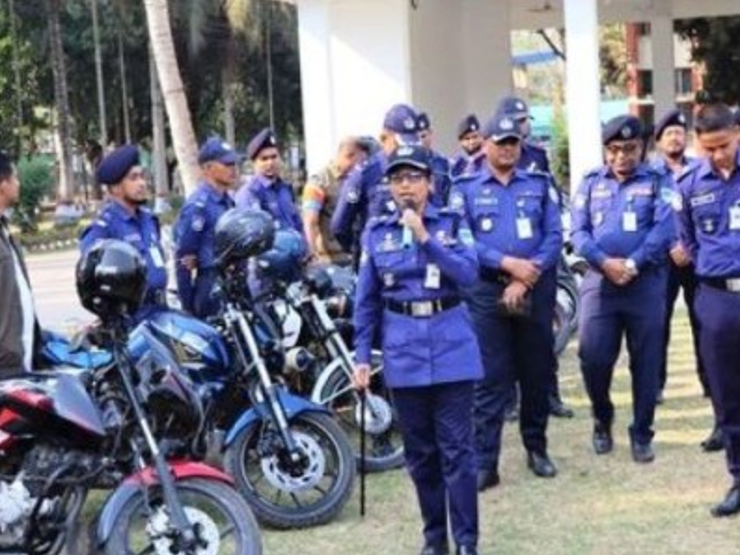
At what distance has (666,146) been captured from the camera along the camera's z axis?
310 inches

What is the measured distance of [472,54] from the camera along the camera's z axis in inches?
788

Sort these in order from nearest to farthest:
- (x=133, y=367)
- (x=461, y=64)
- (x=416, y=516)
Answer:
(x=133, y=367) < (x=416, y=516) < (x=461, y=64)

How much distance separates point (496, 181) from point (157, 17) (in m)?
8.00

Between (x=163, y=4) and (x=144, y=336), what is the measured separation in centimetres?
897

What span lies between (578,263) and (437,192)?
276 cm

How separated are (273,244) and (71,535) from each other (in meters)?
2.05

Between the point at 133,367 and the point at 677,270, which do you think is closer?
the point at 133,367

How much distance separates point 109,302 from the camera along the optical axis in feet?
16.6

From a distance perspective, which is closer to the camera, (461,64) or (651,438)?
(651,438)

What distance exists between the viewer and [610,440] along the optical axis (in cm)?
720

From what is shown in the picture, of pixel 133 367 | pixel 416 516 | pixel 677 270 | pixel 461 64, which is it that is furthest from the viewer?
pixel 461 64

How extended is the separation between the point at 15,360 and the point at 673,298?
463 centimetres

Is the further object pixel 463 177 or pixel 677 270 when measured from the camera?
pixel 677 270

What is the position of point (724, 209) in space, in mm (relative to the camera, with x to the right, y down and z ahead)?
(1523, -293, 5636)

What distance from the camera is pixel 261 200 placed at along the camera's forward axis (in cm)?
794

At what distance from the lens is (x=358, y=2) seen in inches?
662

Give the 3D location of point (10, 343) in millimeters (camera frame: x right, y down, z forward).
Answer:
(-1467, 270, 5380)

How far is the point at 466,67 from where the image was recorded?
65.4ft

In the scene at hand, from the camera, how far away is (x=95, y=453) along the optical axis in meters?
4.92

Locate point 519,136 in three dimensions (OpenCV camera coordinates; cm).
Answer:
(73, -69, 644)

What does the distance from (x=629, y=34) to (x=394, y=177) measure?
28392 mm

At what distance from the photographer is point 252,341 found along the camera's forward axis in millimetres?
6007
